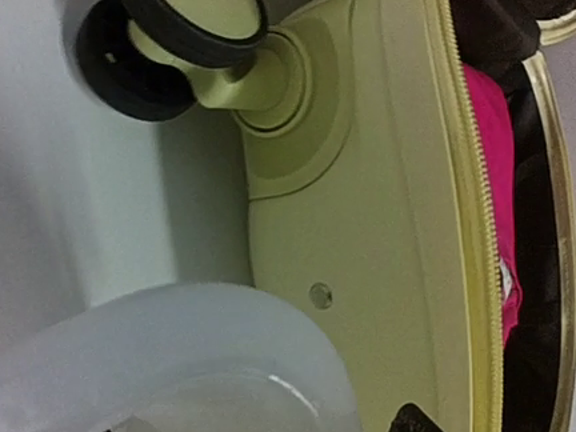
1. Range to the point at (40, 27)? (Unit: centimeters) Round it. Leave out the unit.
14
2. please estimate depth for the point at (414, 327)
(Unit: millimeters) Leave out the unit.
131
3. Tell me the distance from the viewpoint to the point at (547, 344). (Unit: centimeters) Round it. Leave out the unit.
45
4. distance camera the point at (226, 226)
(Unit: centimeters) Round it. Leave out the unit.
20
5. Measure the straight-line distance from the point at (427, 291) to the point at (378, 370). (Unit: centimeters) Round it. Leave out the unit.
4
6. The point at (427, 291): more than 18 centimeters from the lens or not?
No
